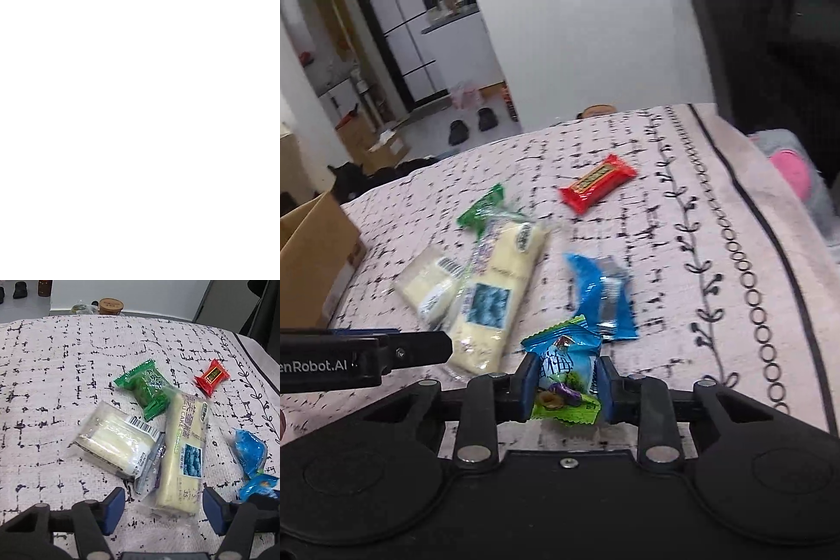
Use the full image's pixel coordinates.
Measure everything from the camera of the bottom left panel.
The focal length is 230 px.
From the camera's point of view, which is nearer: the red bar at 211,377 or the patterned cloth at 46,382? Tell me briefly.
The patterned cloth is nearer.
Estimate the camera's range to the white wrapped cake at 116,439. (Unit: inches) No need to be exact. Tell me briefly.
Its depth is about 7 inches.
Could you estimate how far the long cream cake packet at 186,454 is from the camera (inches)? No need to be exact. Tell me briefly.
Maybe 8 inches.
